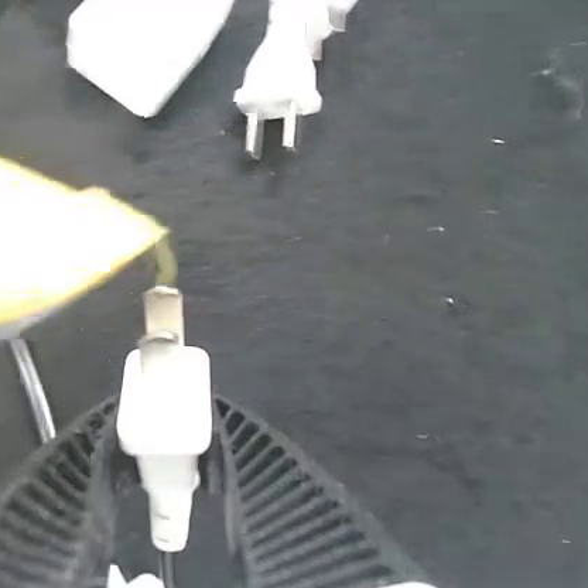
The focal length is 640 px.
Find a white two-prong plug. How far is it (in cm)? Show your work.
Position in the image: (161, 395)
Edge pixels: (117, 410), (212, 424)
Apparent size = √((212 − 117)² + (424 − 410)²) = 96 px
Physical size ≈ 1.7 cm
Depth = focal length × physical size / apparent size = 640 × 1.7 / 96 = 11.3 cm
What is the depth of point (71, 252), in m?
0.07
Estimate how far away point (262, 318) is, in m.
0.20
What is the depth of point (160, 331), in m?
0.11
